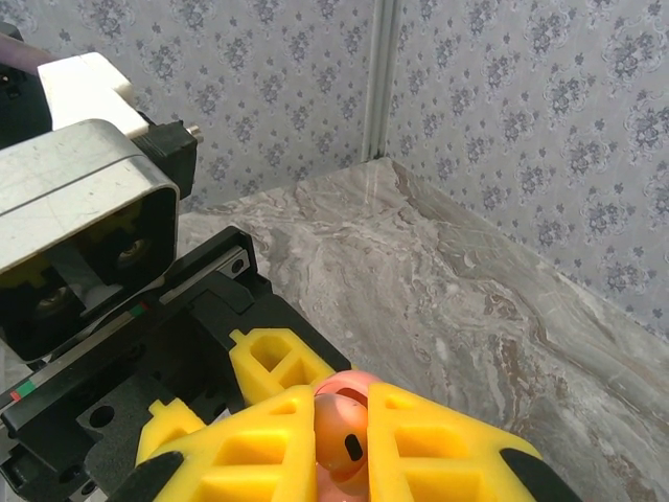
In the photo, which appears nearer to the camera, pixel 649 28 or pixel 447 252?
pixel 649 28

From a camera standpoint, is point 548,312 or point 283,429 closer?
point 283,429

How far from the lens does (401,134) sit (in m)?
0.84

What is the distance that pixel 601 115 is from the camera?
51.2 cm

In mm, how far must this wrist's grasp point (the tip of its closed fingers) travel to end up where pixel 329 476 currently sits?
15

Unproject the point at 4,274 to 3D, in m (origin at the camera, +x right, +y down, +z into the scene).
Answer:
(-0.058, 0.004, 0.071)

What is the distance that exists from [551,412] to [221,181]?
631mm

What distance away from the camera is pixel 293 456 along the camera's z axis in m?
0.06

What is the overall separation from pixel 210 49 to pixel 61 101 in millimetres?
611

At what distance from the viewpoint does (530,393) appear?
453mm

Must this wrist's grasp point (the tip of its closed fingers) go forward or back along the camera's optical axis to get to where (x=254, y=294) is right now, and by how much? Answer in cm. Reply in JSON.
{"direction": "forward", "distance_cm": 7.0}

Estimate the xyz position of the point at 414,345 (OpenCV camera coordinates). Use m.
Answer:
(0.095, 0.116, 0.498)

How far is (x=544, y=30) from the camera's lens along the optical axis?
0.53 meters

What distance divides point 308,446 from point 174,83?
0.68 metres

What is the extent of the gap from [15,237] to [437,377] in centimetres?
45.8

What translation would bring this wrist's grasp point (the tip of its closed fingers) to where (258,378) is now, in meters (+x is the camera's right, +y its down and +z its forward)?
(-0.024, 0.002, 0.026)

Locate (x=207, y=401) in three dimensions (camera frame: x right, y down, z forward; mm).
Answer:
(-50, 58, 157)

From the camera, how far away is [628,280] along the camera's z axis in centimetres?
54.8

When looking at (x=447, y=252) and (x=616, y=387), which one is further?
(x=447, y=252)

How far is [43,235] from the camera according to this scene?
6.8 cm

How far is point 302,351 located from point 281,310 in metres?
0.02

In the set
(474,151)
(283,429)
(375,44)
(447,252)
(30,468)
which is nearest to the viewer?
(283,429)

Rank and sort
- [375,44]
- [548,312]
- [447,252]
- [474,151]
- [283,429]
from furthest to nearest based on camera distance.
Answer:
1. [375,44]
2. [474,151]
3. [447,252]
4. [548,312]
5. [283,429]

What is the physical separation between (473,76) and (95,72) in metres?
0.66

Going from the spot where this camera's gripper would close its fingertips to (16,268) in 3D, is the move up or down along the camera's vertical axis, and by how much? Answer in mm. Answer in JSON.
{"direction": "up", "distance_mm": 32}

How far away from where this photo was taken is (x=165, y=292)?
0.14 meters

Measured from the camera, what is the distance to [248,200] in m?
0.73
